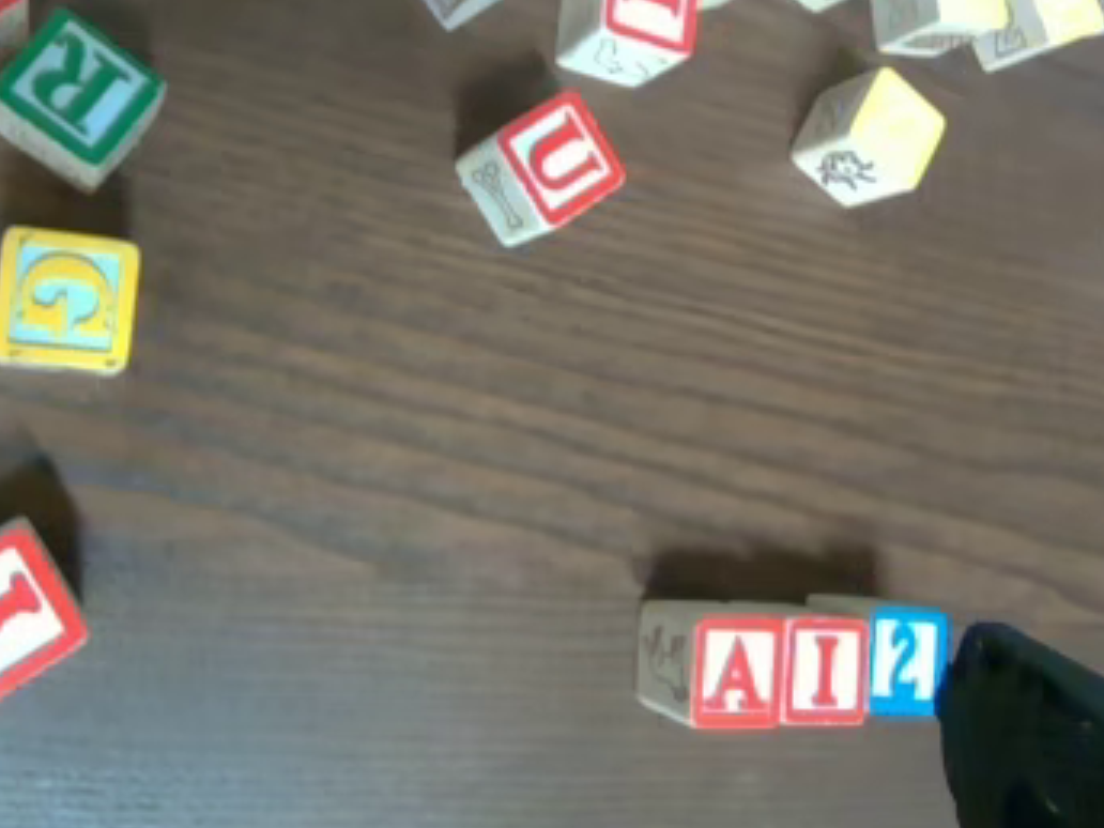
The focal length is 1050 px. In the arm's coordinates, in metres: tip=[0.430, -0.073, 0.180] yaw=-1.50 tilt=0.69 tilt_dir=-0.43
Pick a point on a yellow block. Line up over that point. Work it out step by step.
Yellow block: pixel (65, 287)
Going straight down, the gripper lands at: (158, 541)
Offset right in the picture ≈ -0.027 m
Offset up in the picture ≈ 0.060 m
Picture right, in the arm's axes = (cos(yaw), sin(yaw)) = (cos(-1.50), sin(-1.50)) = (0.071, -0.997)
Picture up, in the arm's axes = (-sin(yaw), cos(yaw)) = (0.997, 0.071)
Move = offset right · picture right + offset up · picture up = -0.027 · (0.071, -0.997) + 0.060 · (0.997, 0.071) = (0.058, 0.031) m
Target = tip + move = (0.430, -0.073) + (0.058, 0.031) = (0.488, -0.042) m
Length of the move = √(0.058² + 0.031²) = 0.066 m
Lined up to begin with (within 0.02 m)? 0.066 ≥ 0.02, so no
